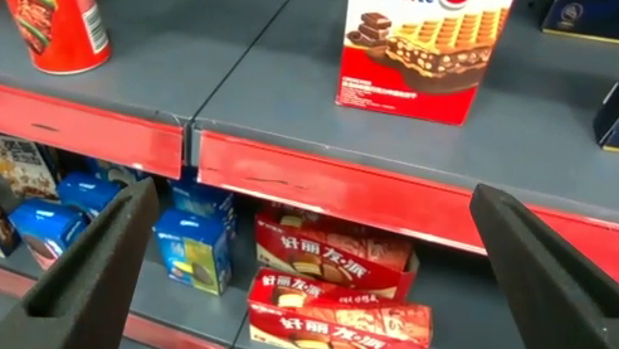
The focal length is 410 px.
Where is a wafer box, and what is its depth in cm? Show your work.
Position in the image: (422, 37)
Edge pixels: (344, 37), (490, 53)
Size in the image = sqrt((490 - 344)**2 + (53 - 37)**2) = 147 px
Actual size ~ 9.8 cm
Distance = focal length * actual size / size in the image = 410 * 9.8 / 147 = 27.3 cm
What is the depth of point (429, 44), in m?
0.277
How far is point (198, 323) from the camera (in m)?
0.644
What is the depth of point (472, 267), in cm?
70.5
